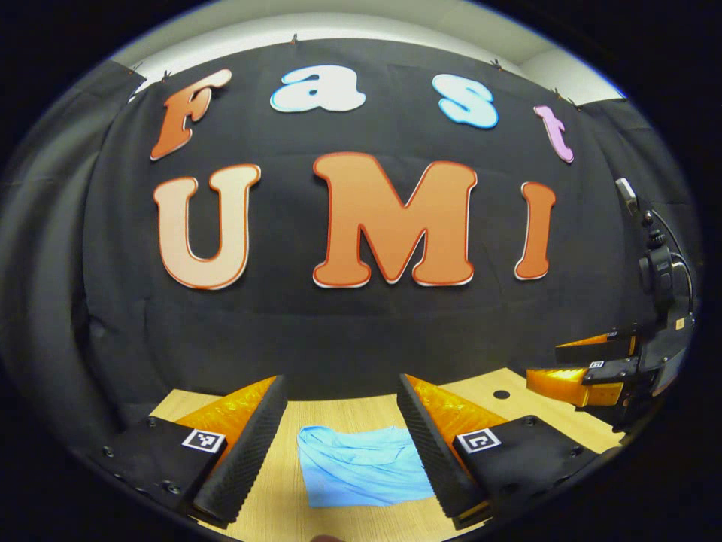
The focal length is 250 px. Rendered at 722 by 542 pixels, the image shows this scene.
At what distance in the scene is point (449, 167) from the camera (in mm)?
488

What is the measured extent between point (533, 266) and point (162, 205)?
39.65 inches

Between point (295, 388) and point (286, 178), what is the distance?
584 mm

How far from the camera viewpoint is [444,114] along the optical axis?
0.47 metres

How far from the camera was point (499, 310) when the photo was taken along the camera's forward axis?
0.57m

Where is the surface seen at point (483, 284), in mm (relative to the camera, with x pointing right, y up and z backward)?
(299, -36, -534)

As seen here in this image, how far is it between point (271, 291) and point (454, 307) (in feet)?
1.41

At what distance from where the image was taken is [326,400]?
0.58m

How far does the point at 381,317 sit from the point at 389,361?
0.15 metres

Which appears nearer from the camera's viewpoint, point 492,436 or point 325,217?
point 492,436

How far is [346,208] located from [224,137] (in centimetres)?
38.6

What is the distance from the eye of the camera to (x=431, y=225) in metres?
0.50

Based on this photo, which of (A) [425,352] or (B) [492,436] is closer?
(B) [492,436]

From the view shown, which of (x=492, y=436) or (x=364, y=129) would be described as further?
(x=364, y=129)

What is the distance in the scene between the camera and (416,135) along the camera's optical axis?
47.7cm

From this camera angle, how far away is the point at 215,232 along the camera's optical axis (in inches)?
18.35

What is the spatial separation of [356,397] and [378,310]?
306 mm

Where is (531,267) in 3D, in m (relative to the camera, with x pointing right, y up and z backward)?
(0.476, 0.014, -0.549)

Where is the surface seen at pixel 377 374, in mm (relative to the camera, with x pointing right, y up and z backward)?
(48, -302, -569)

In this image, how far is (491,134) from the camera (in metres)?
0.49

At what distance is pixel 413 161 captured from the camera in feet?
1.58
